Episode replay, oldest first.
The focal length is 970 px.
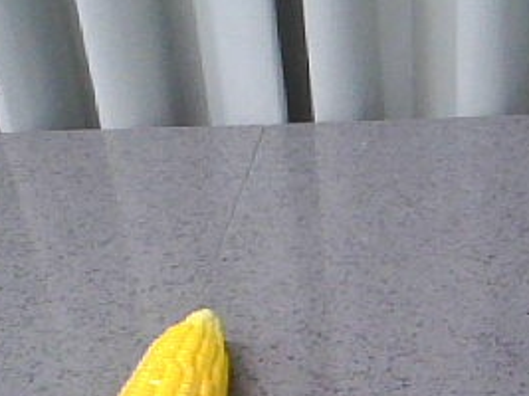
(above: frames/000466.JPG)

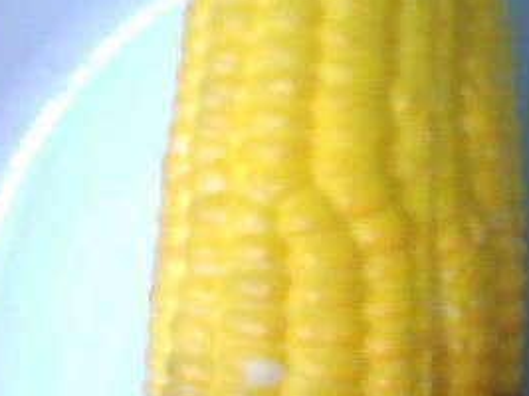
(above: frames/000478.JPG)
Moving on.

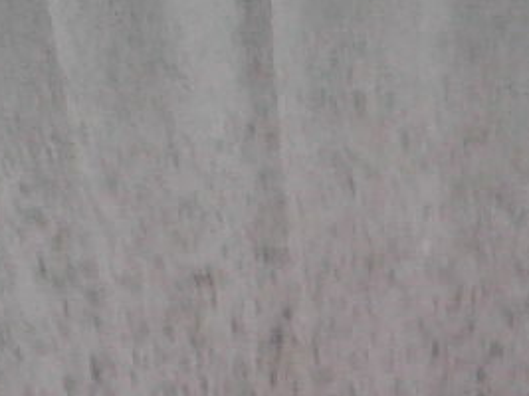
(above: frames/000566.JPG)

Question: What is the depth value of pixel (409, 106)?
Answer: 374 millimeters.

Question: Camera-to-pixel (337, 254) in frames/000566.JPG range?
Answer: 286 millimeters.

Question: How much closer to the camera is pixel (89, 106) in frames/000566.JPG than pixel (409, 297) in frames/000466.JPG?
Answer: 145 millimeters.

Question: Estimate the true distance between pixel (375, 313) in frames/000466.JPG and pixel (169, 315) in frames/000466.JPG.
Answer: 116 millimeters.

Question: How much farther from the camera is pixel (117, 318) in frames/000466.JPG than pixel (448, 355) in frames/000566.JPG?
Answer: 308 millimeters.

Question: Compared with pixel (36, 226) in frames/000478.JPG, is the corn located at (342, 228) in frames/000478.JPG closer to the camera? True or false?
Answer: True.

